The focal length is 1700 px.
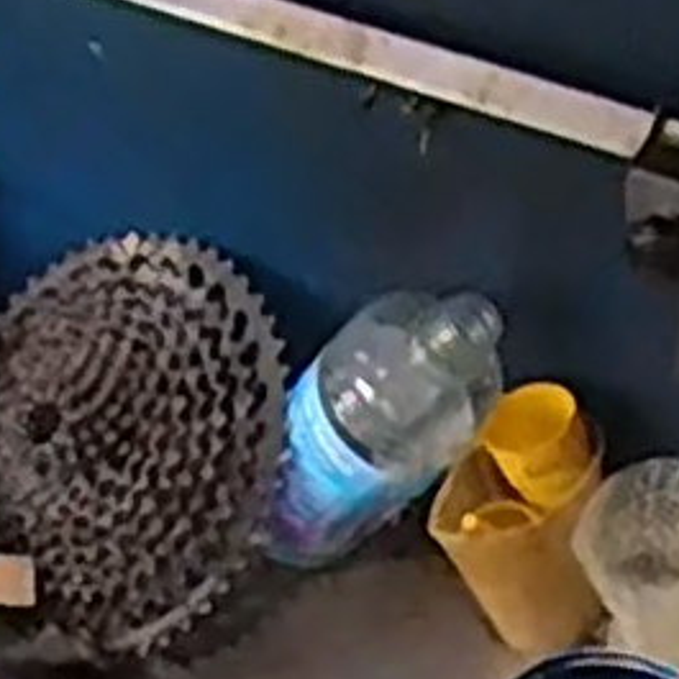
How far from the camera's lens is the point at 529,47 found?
62.5 centimetres

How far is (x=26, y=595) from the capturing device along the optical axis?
76.2 cm

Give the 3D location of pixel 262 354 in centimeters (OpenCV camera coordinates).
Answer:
(-3.3, 0.7, 74.2)

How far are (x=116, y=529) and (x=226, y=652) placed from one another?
8.1cm

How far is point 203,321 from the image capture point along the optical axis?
75.9 cm

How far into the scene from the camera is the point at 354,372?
69.9 centimetres

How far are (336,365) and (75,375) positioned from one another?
5.25 inches

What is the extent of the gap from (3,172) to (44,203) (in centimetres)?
2.5

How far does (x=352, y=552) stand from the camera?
2.582 ft

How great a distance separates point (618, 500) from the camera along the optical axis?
703mm

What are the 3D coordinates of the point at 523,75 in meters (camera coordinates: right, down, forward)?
(0.066, -0.094, 0.619)

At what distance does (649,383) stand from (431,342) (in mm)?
94

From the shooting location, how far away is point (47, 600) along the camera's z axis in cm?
75.6

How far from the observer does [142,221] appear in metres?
0.796

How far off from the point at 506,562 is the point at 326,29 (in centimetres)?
22.5

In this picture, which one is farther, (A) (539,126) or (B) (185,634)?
(B) (185,634)

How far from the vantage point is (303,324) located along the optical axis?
2.401 feet

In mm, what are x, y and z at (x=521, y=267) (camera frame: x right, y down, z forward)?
(74, -29, 694)

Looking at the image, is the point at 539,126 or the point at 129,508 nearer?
the point at 539,126

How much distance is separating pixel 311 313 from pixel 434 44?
0.459ft
